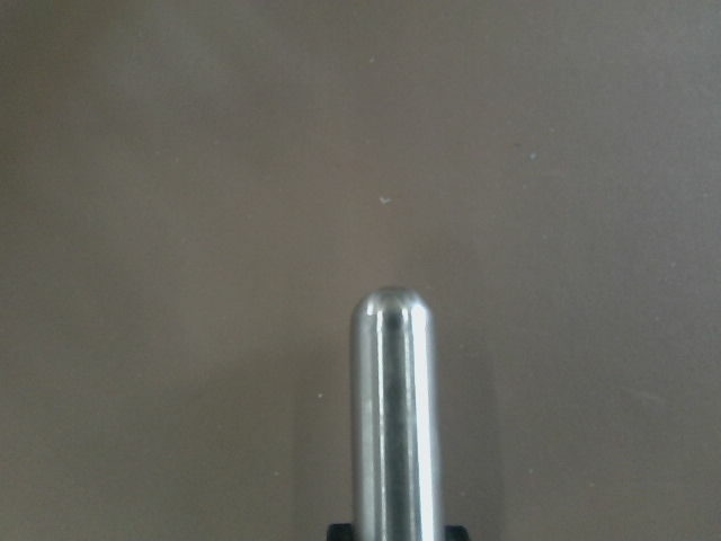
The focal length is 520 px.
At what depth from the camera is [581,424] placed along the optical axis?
165 mm

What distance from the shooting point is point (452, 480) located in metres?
0.165

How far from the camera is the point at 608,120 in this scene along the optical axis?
17.3cm

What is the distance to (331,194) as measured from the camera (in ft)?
0.570

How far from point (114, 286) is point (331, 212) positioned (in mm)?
76

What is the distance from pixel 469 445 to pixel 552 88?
0.120 metres

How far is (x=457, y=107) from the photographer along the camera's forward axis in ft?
0.574

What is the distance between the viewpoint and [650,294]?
0.168 m

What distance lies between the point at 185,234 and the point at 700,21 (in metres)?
0.187

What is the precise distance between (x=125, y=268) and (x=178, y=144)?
45 millimetres

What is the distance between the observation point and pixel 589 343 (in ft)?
0.549

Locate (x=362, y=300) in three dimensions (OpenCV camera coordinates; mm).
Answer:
(0, 9, 170)

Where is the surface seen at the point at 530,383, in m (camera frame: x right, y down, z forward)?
(0.054, 0.035, 0.167)

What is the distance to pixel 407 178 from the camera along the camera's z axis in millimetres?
173

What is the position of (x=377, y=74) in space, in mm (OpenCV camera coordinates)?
(6, -67, 177)

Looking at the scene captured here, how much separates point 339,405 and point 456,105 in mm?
106

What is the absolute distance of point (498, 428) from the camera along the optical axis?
16.6 centimetres

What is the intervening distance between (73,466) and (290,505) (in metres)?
0.071
